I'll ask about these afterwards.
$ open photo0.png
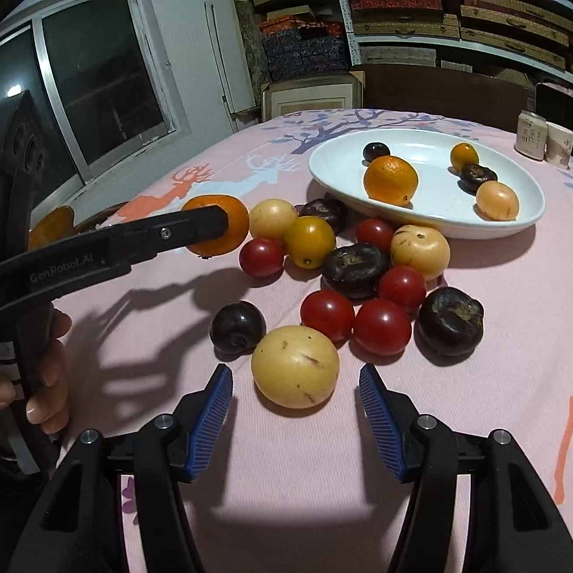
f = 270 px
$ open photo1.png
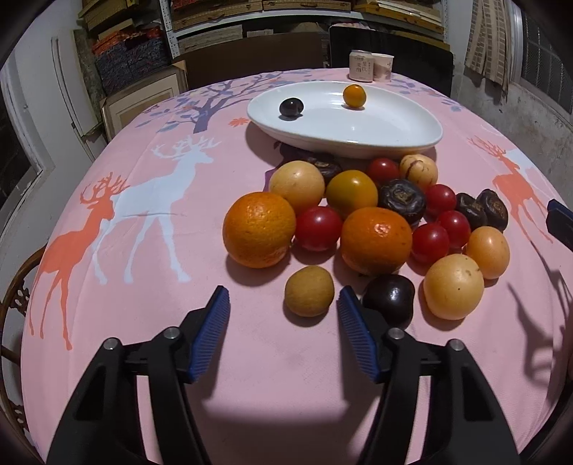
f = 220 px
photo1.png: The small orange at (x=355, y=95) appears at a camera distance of 27.0 cm.
